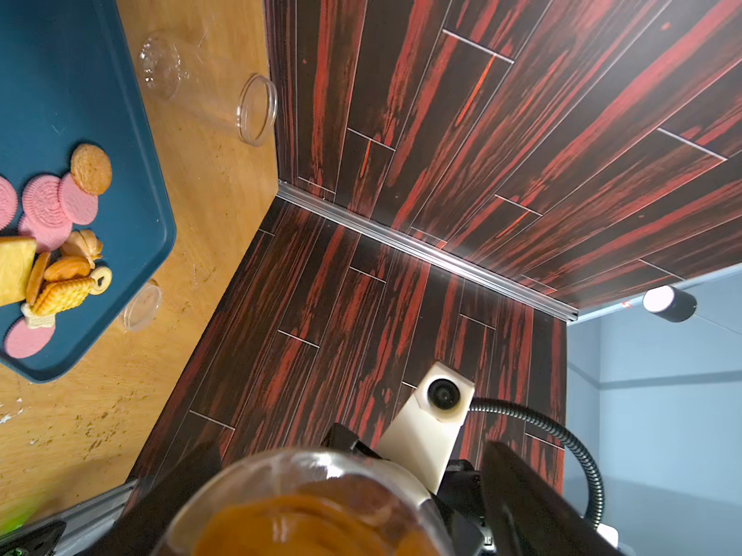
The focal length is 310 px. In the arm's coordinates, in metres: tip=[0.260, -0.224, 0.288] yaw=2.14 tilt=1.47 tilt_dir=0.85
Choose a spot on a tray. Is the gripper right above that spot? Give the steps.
Tray: pixel (15, 82)
Where the gripper would land: left of the image
Error right in the image ≈ 0.067 m
Error up in the image ≈ -0.145 m
Image right, in the arm's axes = (cos(yaw), sin(yaw)) = (cos(2.14), sin(2.14)) = (-0.539, 0.842)
Image up, in the arm's axes = (-sin(yaw), cos(yaw)) = (-0.842, -0.539)
Move = error right * image right + error up * image up = 0.067 * (-0.539, 0.842) + (-0.145) * (-0.842, -0.539) = (0.086, 0.135) m
Target = tip + move = (0.260, -0.224) + (0.086, 0.135) = (0.346, -0.089) m
Length of the move = sqrt(0.086^2 + 0.135^2) = 0.160 m
Lined up (within 0.02 m)? 0.160 >= 0.02, so no
